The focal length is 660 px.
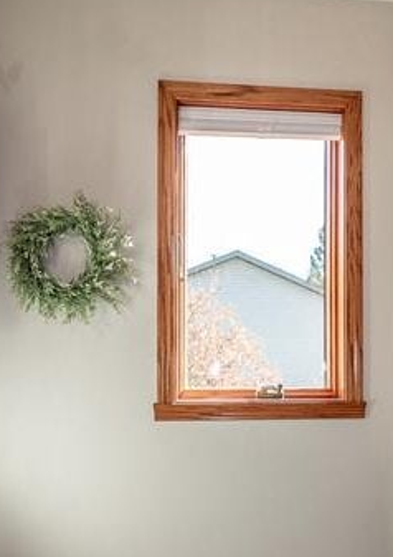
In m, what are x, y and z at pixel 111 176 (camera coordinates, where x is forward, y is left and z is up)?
(2.27, 0.27, 0.32)

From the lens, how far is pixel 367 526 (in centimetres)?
215

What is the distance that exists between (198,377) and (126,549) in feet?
2.04

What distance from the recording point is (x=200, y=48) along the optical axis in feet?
7.71

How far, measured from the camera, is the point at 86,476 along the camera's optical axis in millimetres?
2132

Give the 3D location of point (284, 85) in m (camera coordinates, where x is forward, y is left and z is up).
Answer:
(2.35, -0.30, 0.64)

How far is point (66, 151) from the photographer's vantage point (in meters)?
2.28

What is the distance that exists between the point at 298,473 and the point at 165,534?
0.49 metres

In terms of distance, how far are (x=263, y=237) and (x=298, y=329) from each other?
345mm

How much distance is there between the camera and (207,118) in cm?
235

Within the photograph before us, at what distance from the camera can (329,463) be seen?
7.13 feet

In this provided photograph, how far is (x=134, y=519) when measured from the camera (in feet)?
6.95

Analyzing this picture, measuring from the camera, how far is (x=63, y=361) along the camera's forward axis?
7.15 ft

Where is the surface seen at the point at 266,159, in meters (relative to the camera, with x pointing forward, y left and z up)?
(2.40, -0.25, 0.40)

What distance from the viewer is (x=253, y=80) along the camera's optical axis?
235 centimetres

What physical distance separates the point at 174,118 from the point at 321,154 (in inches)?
20.8

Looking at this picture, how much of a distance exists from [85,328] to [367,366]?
0.96 m

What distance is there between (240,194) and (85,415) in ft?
3.04
